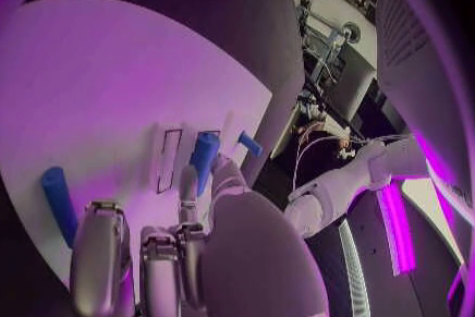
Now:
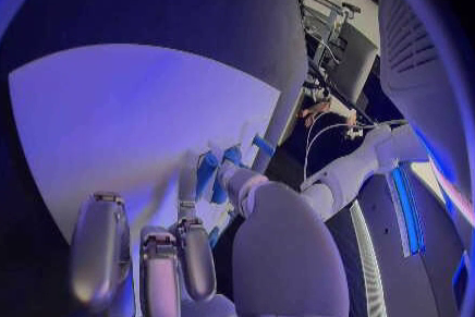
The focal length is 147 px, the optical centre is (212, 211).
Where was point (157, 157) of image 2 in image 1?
[119, 121]
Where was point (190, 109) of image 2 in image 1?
[161, 75]
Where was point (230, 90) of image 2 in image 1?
[212, 69]
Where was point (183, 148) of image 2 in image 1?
[152, 119]
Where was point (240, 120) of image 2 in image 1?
[224, 108]
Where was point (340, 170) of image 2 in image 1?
[331, 183]
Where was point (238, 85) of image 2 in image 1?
[222, 66]
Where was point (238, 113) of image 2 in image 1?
[221, 99]
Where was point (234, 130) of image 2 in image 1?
[217, 117]
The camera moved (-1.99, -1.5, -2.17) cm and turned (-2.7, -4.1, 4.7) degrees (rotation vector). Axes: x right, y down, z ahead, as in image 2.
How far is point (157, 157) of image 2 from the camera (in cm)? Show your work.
In image 1: (119, 121)
Lens distortion: too large to triangulate
Depth by eye ~ 10.6 cm
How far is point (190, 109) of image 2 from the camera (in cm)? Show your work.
In image 1: (161, 75)
Lens distortion: too large to triangulate
Depth by eye ~ 10.8 cm
